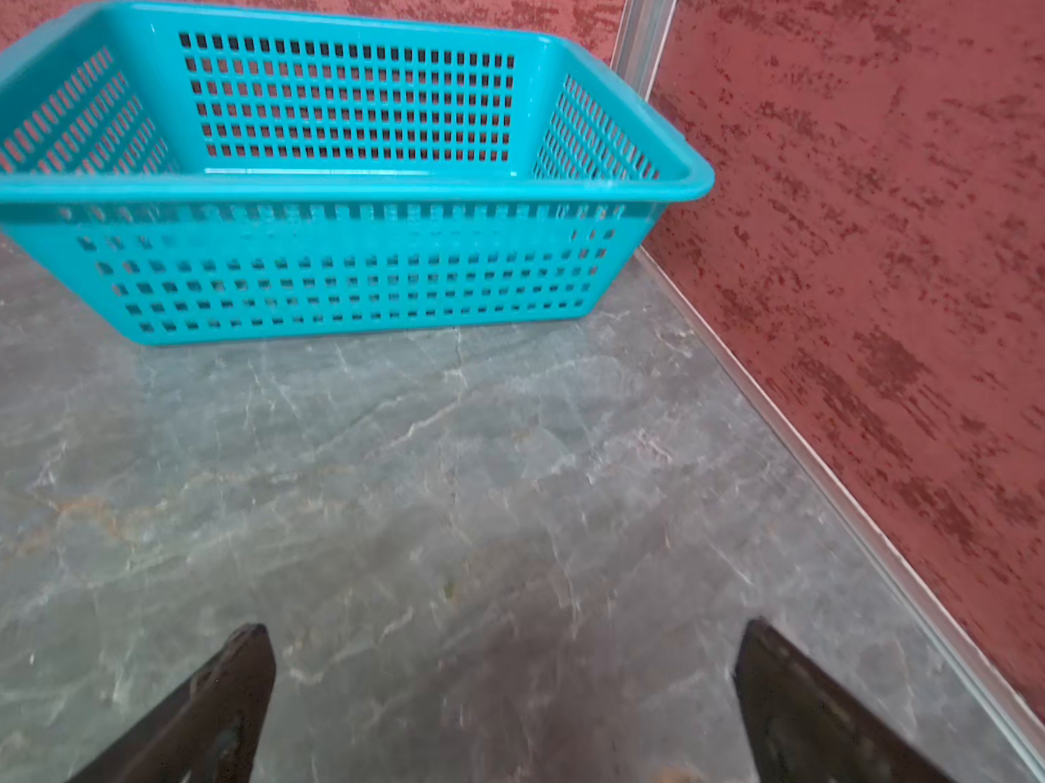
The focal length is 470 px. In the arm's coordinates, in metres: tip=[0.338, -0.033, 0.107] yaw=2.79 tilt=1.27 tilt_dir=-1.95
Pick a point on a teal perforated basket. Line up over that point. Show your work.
Teal perforated basket: pixel (341, 271)
Spot straight below the gripper: (474, 762)
Offset right in the image: about -0.079 m
Offset up in the image: about 0.177 m
Image right, in the arm's axes = (cos(yaw), sin(yaw)) = (cos(2.79), sin(2.79)) = (-0.939, 0.344)
Image up, in the arm's axes = (-sin(yaw), cos(yaw)) = (-0.344, -0.939)
Move = offset right * image right + offset up * image up = -0.079 * (-0.939, 0.344) + 0.177 * (-0.344, -0.939) = (0.013, -0.193) m
Target = tip + move = (0.338, -0.033) + (0.013, -0.193) = (0.351, -0.226) m
Length of the move = sqrt(0.013^2 + (-0.193)^2) = 0.193 m
Lined up before the move (within 0.02 m)? 0.193 >= 0.02, so no
